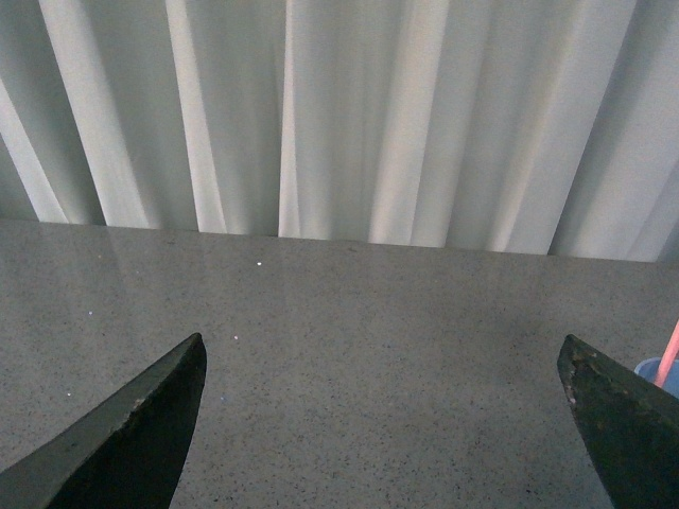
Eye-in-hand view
**Question:** Up-down offset from the TCP line to the pink chopstick, per the wrist camera?
**Answer:** 16.1 centimeters down.

**Question:** Along the approach vector, what's the offset from the TCP to the pink chopstick?
**Answer:** 15.7 centimeters.

